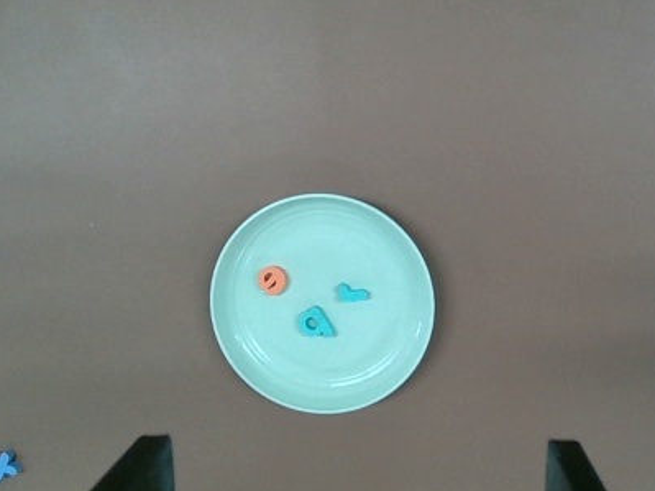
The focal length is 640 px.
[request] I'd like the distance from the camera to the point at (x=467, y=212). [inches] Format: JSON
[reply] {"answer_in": 21.9}
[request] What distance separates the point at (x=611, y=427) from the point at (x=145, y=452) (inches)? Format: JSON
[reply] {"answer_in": 21.0}
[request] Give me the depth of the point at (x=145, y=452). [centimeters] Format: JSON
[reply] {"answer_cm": 14.5}
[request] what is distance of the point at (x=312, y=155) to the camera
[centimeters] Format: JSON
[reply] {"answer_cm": 57.2}
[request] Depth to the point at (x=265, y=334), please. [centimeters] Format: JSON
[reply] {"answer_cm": 59.8}
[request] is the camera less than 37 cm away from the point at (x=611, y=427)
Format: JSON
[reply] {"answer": false}
